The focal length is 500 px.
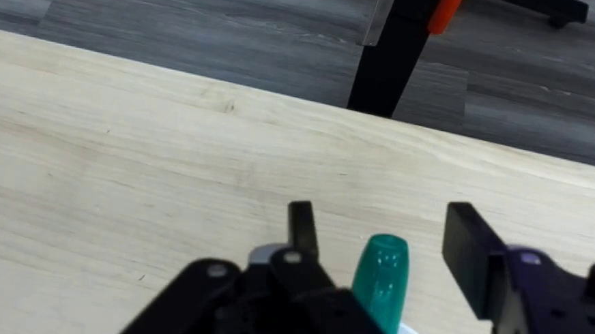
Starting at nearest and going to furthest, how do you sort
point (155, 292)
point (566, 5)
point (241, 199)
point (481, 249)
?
point (481, 249)
point (155, 292)
point (241, 199)
point (566, 5)

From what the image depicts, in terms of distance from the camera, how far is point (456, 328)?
0.946 ft

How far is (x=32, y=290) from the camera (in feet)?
0.912

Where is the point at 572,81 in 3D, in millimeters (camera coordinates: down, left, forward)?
(-249, -800, 1481)

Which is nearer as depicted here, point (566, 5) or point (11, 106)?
point (11, 106)

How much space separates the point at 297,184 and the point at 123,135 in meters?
0.116

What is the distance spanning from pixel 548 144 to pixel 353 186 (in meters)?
1.246

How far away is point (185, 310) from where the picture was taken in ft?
0.334

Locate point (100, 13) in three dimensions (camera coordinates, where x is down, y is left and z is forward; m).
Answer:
(-0.438, 0.564, 1.442)

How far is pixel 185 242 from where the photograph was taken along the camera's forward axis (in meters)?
0.296

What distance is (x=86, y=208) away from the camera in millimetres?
300

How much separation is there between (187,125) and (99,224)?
8.4 centimetres

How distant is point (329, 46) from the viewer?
4.761 ft

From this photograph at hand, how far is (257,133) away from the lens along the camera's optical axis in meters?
0.329

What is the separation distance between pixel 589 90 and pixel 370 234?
1433 millimetres

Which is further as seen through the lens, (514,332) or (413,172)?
(413,172)

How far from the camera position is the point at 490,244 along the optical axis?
0.444 ft

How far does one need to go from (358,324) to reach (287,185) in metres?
0.225

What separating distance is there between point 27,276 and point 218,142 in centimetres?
13.6

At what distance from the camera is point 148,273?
11.29 inches

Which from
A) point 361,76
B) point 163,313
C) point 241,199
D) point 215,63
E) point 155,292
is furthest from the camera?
point 215,63

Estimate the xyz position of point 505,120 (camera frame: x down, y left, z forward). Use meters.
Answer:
(-0.129, -0.579, 1.406)

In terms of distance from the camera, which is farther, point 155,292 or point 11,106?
point 11,106
